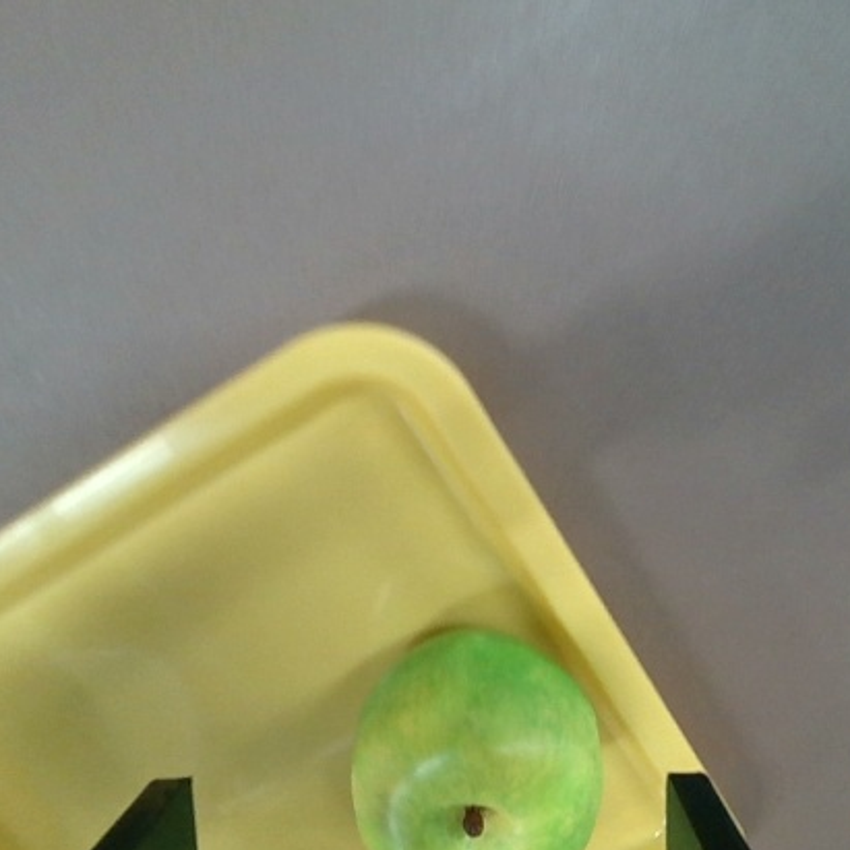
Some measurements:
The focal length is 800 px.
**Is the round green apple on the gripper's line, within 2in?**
Yep

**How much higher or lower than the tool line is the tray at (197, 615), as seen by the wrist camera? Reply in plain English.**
The up/down move of the end effector in its own frame that lines it up with the tray is 0.3in up.

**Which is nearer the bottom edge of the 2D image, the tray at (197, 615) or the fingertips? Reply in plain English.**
The fingertips are nearer the bottom of the 2D image than the tray at (197, 615).

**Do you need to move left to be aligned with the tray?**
Yep

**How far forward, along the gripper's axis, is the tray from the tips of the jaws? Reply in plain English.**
Along where the gripper points, the separation between its tips and the tray is 4.5in.

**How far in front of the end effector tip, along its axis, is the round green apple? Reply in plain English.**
The along-axis distance from the fingertips to the round green apple works out to 2.2in.

